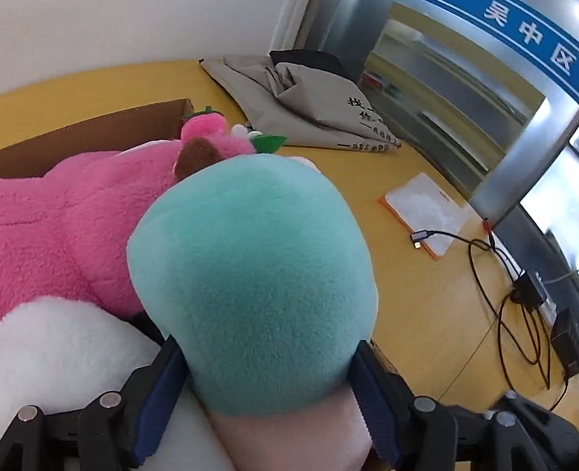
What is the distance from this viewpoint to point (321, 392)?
0.299 feet

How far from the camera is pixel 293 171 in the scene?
10.7 centimetres

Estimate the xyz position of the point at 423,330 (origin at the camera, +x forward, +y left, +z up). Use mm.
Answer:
(282, -143, -96)

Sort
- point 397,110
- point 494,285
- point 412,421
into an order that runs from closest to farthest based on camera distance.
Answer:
point 412,421, point 494,285, point 397,110

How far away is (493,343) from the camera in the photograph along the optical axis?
309 millimetres

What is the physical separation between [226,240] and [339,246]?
37mm

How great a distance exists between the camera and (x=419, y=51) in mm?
552

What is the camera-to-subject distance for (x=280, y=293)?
8.8 centimetres

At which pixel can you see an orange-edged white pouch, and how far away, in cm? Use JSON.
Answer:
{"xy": [427, 212], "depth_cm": 43.1}

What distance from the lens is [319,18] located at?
0.683 m

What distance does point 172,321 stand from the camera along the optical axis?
8.9 centimetres

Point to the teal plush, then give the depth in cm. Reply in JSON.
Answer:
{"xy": [251, 276], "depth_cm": 8.8}

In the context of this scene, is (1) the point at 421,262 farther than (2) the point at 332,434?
Yes

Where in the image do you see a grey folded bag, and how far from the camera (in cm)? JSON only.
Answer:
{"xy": [305, 104], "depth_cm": 45.7}

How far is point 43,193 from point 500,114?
69.1 centimetres

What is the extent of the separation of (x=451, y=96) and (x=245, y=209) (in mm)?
647

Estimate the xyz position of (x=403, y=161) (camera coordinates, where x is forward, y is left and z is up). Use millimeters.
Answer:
(540, -220, 145)

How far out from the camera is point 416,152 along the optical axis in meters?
0.609

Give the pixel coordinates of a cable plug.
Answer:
[417,239]

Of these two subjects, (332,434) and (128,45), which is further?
(128,45)

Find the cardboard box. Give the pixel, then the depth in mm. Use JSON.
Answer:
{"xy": [80, 129], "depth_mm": 211}

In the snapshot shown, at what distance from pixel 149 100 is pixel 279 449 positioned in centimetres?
49.0
